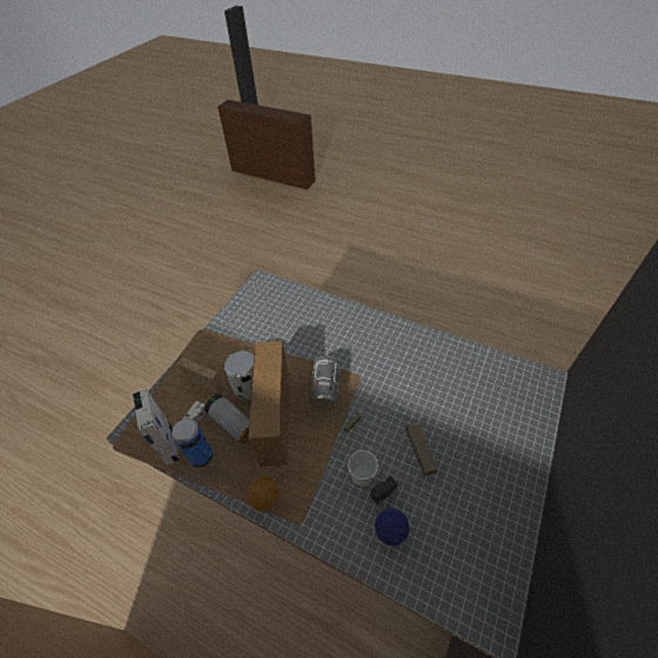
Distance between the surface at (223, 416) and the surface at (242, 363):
13 cm
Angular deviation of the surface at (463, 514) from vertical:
90 deg
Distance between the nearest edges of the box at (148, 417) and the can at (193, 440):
2 cm
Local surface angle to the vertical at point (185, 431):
88 deg
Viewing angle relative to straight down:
40 deg
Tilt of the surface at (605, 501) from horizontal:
90 deg
